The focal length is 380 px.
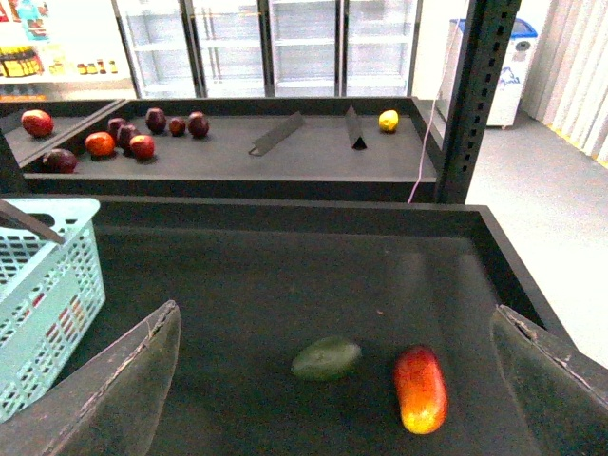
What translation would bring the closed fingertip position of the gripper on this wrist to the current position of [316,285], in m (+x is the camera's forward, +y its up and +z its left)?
(0.584, -0.073, -0.015)

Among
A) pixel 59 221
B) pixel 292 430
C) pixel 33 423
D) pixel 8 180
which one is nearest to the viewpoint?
pixel 33 423

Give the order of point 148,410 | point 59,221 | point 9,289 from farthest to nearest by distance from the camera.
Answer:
1. point 59,221
2. point 9,289
3. point 148,410

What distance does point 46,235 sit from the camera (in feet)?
1.497

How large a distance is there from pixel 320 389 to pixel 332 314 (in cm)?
14.1

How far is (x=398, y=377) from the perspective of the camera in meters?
0.489

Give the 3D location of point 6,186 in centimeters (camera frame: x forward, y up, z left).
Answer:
(89.6, 11.0, 71.3)

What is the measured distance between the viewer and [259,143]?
1.236 metres

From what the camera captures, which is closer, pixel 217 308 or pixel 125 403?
pixel 125 403

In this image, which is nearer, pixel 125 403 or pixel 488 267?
pixel 125 403

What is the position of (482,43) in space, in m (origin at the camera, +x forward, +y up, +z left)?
(0.623, 0.315, -0.295)

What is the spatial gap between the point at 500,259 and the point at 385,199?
0.974 feet

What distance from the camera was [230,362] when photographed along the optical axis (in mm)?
547

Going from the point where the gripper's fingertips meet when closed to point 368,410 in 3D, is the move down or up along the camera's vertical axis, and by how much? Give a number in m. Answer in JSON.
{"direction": "down", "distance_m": 0.205}

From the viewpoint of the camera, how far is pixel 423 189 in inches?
34.12

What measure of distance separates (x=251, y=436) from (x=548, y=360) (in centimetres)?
45.5

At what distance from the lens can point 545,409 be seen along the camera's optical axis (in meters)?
0.080

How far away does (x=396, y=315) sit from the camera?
0.619 m

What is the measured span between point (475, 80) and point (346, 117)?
0.826 metres

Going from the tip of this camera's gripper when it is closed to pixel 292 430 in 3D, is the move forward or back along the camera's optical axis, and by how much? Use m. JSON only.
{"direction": "forward", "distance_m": 0.363}

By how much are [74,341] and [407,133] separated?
115.5 centimetres

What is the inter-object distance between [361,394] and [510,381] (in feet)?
1.459

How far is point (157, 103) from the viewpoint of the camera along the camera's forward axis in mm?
1543

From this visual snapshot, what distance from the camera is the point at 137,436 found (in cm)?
7.9

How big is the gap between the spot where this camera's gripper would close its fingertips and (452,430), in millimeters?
452

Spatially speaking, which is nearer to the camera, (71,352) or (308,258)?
(71,352)

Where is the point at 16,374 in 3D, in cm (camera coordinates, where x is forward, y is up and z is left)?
(43.4, -16.5, 33.3)
